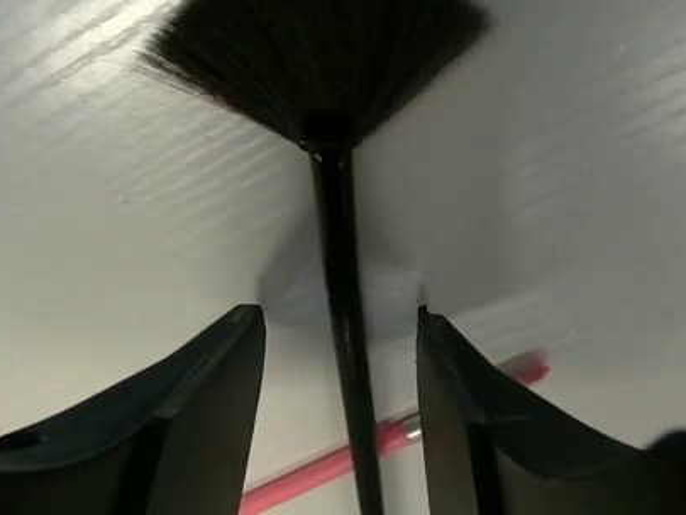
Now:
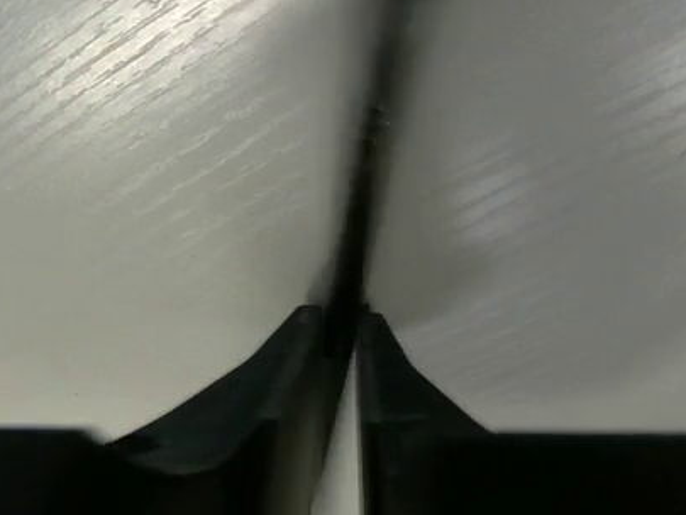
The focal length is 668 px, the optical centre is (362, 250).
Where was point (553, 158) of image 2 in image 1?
hidden
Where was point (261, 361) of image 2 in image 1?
on the gripper
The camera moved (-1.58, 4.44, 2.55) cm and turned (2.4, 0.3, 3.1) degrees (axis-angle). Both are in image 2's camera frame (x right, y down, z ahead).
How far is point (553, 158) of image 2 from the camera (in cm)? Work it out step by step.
In image 1: hidden, so can't triangulate
Depth ≈ 13.0 cm
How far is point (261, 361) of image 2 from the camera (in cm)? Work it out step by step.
In image 1: it moves with the camera, so can't triangulate
Depth ≈ 10.9 cm
